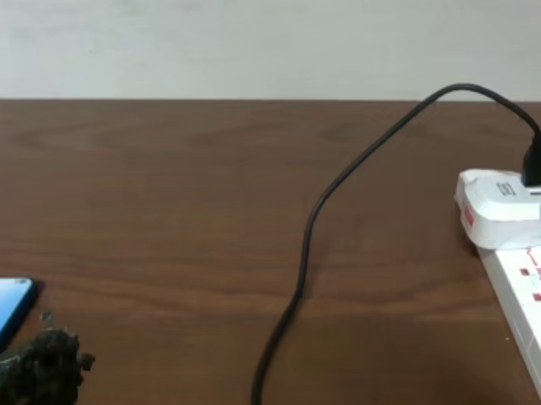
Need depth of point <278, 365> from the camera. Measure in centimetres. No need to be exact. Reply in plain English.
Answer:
From the viewpoint of this photo, point <278, 365> is 30 centimetres away.
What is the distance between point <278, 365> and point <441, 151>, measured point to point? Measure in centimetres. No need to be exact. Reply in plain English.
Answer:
The 3D distance between point <278, 365> and point <441, 151> comes to 30 centimetres.
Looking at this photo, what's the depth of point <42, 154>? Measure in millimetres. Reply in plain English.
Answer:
From the lens, point <42, 154> is about 522 millimetres away.
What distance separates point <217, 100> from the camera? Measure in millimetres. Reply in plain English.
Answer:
The distance from the camera to point <217, 100> is 622 millimetres.
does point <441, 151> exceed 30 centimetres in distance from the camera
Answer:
Yes
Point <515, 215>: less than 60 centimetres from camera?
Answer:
Yes
